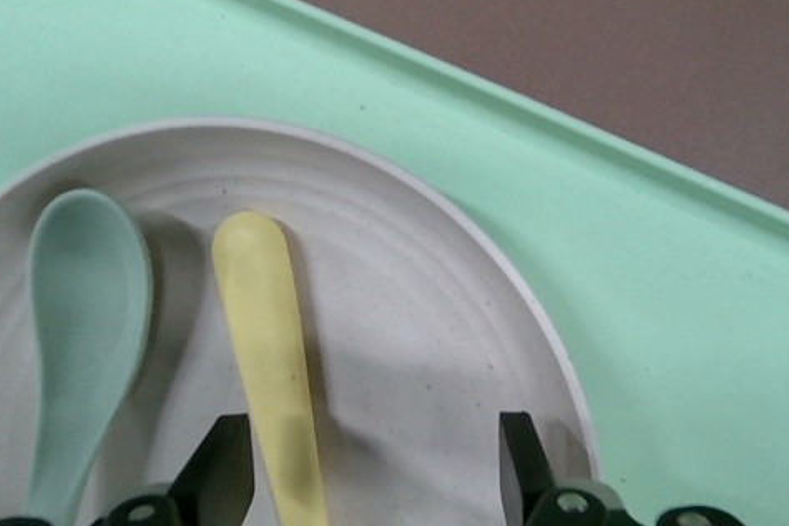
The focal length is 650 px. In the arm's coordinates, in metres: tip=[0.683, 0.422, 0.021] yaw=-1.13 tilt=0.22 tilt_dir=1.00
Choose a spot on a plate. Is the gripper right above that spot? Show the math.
Plate: pixel (431, 339)
Spot straight below the gripper: (384, 428)
Error right in the image ≈ 0.014 m
Error up in the image ≈ 0.024 m
Image right, in the arm's axes = (cos(yaw), sin(yaw)) = (cos(-1.13), sin(-1.13)) = (0.427, -0.904)
Image up, in the arm's axes = (-sin(yaw), cos(yaw)) = (0.904, 0.427)
Move = error right × image right + error up × image up = 0.014 × (0.427, -0.904) + 0.024 × (0.904, 0.427) = (0.028, -0.002) m
Target = tip + move = (0.683, 0.422) + (0.028, -0.002) = (0.711, 0.420) m
Length of the move = √(0.028² + (-0.002)²) = 0.028 m
Lined up (within 0.02 m)? 0.028 ≥ 0.02, so no
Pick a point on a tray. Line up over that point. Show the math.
Tray: pixel (758, 355)
Spot straight below the gripper: (384, 428)
Error right in the image ≈ 0.101 m
Error up in the image ≈ 0.020 m
Image right, in the arm's axes = (cos(yaw), sin(yaw)) = (cos(-1.13), sin(-1.13)) = (0.427, -0.904)
Image up, in the arm's axes = (-sin(yaw), cos(yaw)) = (0.904, 0.427)
Move = error right × image right + error up × image up = 0.101 × (0.427, -0.904) + 0.020 × (0.904, 0.427) = (0.061, -0.083) m
Target = tip + move = (0.683, 0.422) + (0.061, -0.083) = (0.744, 0.339) m
Length of the move = √(0.061² + (-0.083)²) = 0.103 m
Lined up already (within 0.02 m)? 0.103 ≥ 0.02, so no
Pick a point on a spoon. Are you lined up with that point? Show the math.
Spoon: pixel (90, 266)
Spot straight below the gripper: (384, 428)
Error right in the image ≈ -0.075 m
Error up in the image ≈ 0.047 m
Image right, in the arm's axes = (cos(yaw), sin(yaw)) = (cos(-1.13), sin(-1.13)) = (0.427, -0.904)
Image up, in the arm's axes = (-sin(yaw), cos(yaw)) = (0.904, 0.427)
Move = error right × image right + error up × image up = -0.075 × (0.427, -0.904) + 0.047 × (0.904, 0.427) = (0.010, 0.088) m
Target = tip + move = (0.683, 0.422) + (0.010, 0.088) = (0.693, 0.510) m
Length of the move = √(0.010² + 0.088²) = 0.089 m
Lined up (within 0.02 m)? 0.089 ≥ 0.02, so no
